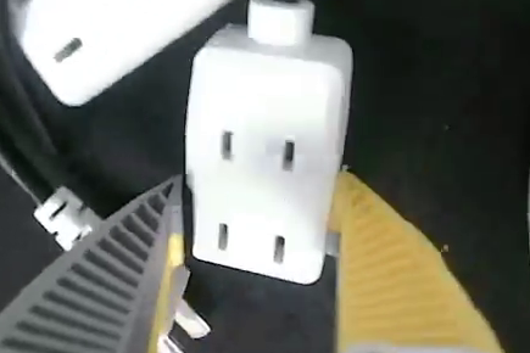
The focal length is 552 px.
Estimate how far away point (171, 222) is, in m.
0.11
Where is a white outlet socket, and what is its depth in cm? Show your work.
Pixel: (268, 129)
Edge pixels: (185, 127), (342, 147)
Size in the image = sqrt((342 - 185)^2 + (147 - 127)^2) = 158 px
Real size: about 3.1 cm
Depth = focal length * real size / size in the image = 552 * 3.1 / 158 = 10.8 cm
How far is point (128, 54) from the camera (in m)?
0.11
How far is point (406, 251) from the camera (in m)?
0.10
